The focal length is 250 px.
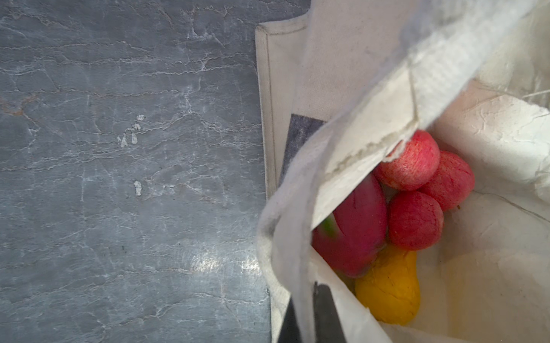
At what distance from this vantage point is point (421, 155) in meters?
0.213

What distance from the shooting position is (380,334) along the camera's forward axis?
0.106 meters

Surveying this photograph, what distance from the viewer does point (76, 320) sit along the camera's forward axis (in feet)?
0.983

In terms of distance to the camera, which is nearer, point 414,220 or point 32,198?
point 414,220

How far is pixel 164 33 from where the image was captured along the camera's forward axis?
269 mm

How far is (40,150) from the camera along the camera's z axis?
10.93 inches

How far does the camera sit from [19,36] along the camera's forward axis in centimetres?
26.5

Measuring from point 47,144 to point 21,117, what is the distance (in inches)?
1.23

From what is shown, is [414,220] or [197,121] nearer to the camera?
[414,220]

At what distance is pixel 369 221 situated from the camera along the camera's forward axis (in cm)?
21.7

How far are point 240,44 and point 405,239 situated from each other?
0.250m

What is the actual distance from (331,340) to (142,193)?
0.879ft

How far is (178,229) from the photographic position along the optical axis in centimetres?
29.4

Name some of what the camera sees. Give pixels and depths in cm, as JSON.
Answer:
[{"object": "pink dragon fruit", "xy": [354, 234], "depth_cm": 21.4}, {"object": "yellow fruit", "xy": [390, 288], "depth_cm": 24.4}]

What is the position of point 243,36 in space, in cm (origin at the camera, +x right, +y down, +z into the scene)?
(-3.2, -13.6, 27.2)

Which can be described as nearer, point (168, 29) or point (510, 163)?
point (510, 163)

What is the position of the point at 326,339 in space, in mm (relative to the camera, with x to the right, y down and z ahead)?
(14, 40, 67)

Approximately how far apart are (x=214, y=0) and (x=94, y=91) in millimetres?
147
